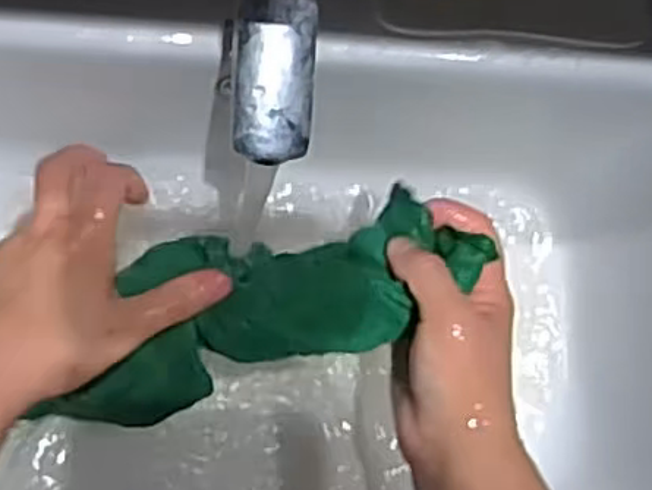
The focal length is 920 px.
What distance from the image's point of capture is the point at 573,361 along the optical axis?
580 millimetres

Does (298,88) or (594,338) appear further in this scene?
(594,338)

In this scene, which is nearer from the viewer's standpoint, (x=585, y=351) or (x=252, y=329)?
(x=252, y=329)

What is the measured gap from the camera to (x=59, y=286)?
0.419 meters

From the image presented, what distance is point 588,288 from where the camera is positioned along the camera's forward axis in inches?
22.54

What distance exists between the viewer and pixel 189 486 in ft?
1.813

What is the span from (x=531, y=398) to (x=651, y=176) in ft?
0.515

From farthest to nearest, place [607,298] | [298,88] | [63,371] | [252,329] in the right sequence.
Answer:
[607,298], [252,329], [63,371], [298,88]

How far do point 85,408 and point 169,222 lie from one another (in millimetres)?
135

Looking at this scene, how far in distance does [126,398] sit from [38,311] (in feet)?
0.286

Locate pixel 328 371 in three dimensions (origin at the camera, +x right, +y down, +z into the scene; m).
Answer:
(0.002, 0.080, 0.580)

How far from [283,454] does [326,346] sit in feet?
0.448

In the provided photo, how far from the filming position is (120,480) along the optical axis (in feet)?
1.779

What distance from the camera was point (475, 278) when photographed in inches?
17.69

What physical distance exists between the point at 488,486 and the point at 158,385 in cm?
17.3

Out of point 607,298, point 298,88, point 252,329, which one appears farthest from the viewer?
point 607,298

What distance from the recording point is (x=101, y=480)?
0.538m

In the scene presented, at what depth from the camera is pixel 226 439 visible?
0.564m

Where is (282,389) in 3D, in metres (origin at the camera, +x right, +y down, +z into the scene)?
(-0.027, 0.090, 0.575)

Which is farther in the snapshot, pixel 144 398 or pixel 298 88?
pixel 144 398

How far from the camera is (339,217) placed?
587mm

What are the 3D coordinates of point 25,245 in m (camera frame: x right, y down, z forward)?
(-0.142, 0.000, 0.431)

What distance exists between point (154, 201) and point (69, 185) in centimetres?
10.8
